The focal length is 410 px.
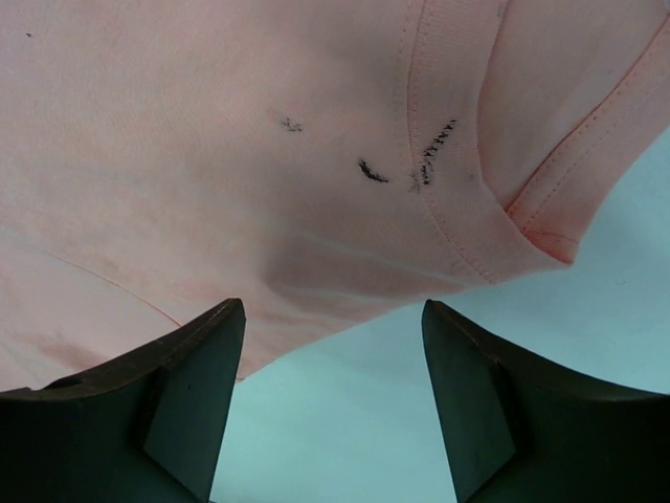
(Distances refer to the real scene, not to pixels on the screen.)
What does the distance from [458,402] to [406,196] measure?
0.067m

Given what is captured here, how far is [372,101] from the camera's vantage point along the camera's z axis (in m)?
0.123

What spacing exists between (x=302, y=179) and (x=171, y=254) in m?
0.064

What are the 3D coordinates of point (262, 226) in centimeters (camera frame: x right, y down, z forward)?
(-2.5, -0.8, 15.3)

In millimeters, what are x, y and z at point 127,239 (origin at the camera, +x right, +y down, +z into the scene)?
(-79, -4, 159)

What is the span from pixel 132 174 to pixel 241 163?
0.129 ft

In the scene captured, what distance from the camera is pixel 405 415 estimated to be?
0.226 metres

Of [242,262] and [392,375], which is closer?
[242,262]

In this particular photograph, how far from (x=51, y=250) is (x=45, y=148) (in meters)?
0.046

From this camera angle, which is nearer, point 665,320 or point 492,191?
point 492,191

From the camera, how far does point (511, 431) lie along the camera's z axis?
73mm

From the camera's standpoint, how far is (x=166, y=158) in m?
0.138

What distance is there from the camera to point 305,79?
12.0cm

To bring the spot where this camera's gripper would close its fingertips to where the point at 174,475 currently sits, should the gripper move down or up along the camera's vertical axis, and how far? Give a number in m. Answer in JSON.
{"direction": "down", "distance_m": 0.027}

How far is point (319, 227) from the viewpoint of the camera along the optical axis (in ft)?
0.495

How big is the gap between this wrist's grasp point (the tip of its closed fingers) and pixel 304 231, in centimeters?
3.0

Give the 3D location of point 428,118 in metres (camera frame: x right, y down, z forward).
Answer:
(0.029, -0.040, 0.124)

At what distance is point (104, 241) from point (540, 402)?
0.518 feet

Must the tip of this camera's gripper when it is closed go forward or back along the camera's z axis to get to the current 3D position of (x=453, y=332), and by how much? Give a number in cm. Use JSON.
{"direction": "back", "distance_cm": 4.1}

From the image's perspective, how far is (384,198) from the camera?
0.464 ft

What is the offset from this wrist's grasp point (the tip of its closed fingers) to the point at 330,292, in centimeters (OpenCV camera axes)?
(0.0, -0.3, 2.2)

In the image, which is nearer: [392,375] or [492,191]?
[492,191]

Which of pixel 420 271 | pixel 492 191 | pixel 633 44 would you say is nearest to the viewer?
pixel 633 44

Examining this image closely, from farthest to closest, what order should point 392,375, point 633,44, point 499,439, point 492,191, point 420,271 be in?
point 392,375 → point 420,271 → point 492,191 → point 633,44 → point 499,439

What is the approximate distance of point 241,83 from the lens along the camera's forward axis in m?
0.122

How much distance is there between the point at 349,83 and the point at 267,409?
17.8cm

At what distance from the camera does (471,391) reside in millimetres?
94
